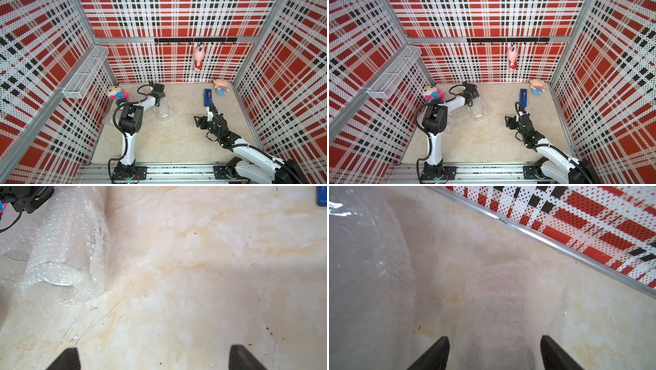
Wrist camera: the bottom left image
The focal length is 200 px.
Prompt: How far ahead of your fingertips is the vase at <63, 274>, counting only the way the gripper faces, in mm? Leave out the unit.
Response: 163

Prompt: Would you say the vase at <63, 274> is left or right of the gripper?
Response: left

